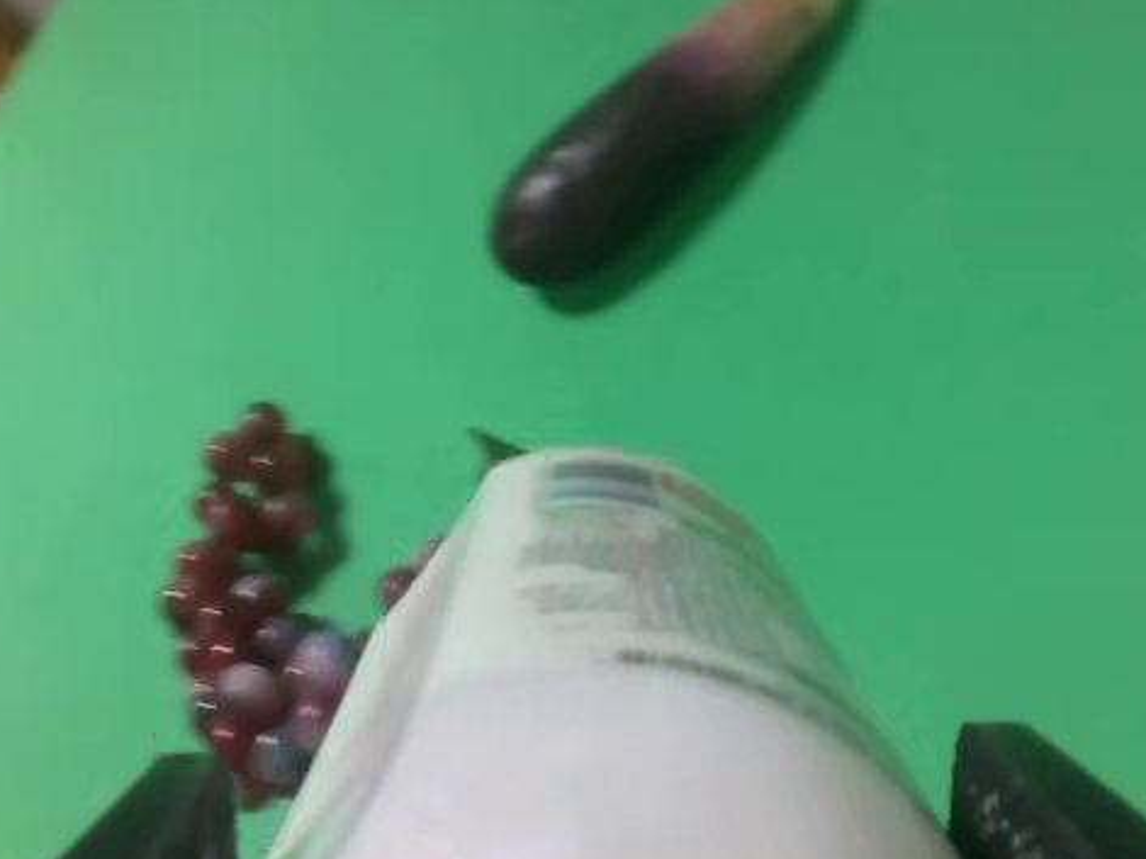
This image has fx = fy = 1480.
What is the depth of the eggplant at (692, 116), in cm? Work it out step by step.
Real span: about 4.1 cm
Endpoints: (644, 61), (723, 150)
Apparent span = sqrt((723 - 644)^2 + (150 - 61)^2) = 119 px
Distance from the camera = focal length * real span / apparent span = 1480 * 4.1 / 119 = 51.0 cm
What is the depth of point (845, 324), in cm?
48.4
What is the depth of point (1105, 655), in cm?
39.3
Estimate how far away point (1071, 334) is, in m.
0.44
